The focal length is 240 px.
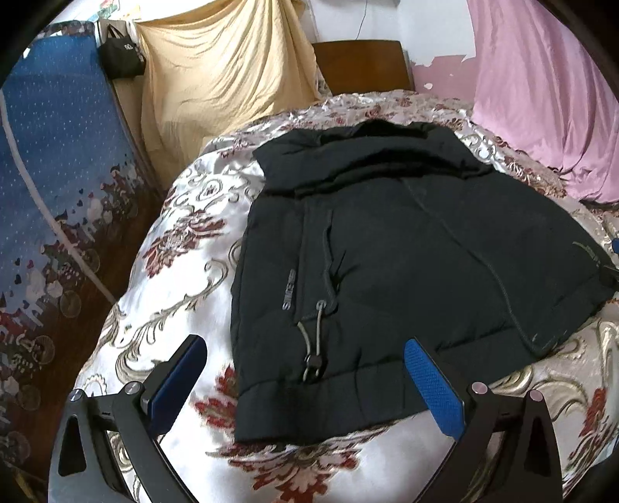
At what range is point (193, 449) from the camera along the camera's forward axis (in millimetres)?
100

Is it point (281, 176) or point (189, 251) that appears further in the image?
point (281, 176)

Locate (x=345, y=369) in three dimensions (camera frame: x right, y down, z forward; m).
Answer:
(0.024, 0.061, 0.135)

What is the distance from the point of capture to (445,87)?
102.6 centimetres

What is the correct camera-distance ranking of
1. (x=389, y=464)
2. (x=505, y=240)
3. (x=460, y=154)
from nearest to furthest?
(x=389, y=464) < (x=505, y=240) < (x=460, y=154)

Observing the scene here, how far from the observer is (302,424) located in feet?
0.375

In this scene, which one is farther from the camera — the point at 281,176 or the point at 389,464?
the point at 281,176

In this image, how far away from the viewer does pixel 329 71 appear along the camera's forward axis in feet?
4.223

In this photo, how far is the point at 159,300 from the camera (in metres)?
0.229

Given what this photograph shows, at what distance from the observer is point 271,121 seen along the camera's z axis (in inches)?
35.27

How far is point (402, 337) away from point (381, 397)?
44mm

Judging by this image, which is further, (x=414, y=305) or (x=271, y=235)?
(x=271, y=235)

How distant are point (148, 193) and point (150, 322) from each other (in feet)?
3.672

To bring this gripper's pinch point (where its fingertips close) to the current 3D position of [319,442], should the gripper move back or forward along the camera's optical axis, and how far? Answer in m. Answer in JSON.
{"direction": "back", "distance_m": 0.022}

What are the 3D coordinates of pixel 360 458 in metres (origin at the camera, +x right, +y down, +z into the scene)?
(0.027, 0.093, 0.088)

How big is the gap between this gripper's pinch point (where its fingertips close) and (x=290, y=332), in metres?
0.035

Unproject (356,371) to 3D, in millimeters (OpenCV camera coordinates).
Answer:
(31, 62, 133)

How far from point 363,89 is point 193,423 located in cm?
199.8

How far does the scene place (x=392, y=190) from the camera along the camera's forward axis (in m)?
0.330

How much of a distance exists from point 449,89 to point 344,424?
1806 mm

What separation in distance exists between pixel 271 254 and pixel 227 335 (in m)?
0.100

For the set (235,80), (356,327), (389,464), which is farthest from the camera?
(235,80)

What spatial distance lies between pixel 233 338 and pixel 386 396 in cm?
12.5

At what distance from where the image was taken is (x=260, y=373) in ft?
0.455

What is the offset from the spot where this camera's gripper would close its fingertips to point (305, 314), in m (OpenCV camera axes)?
(0.000, -0.001, 0.046)

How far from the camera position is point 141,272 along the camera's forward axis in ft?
0.952

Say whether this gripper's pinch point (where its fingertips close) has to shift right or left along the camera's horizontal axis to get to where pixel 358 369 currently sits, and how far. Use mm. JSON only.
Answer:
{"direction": "right", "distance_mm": 32}
